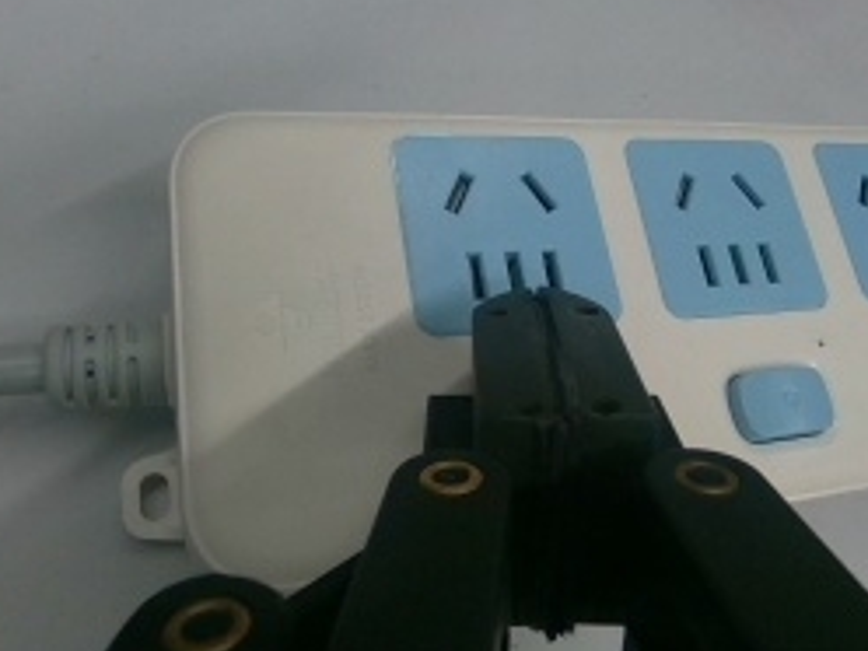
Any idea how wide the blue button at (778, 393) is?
About 1.1 centimetres across.
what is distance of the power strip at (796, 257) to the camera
Roughly 13.7 centimetres from the viewpoint.
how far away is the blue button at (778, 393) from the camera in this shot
Depth: 12.4 centimetres.
